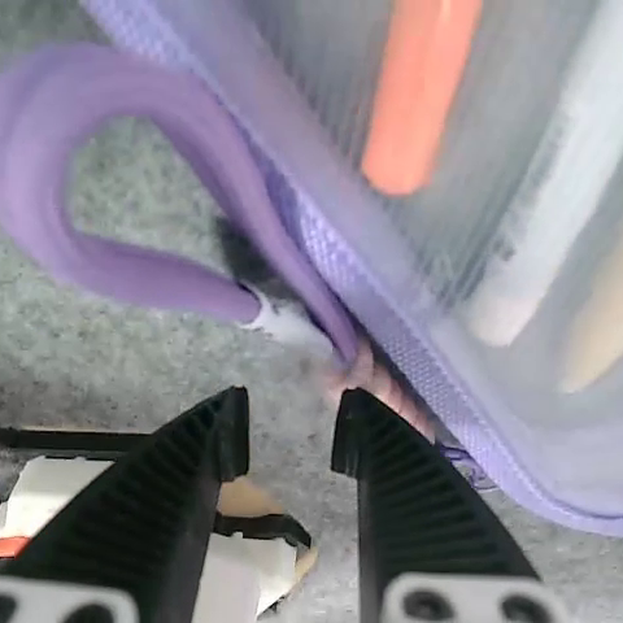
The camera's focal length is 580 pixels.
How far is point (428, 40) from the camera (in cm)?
8.8
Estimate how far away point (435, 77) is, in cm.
9.1
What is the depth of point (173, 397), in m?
0.162
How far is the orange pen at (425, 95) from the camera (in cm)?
9.9
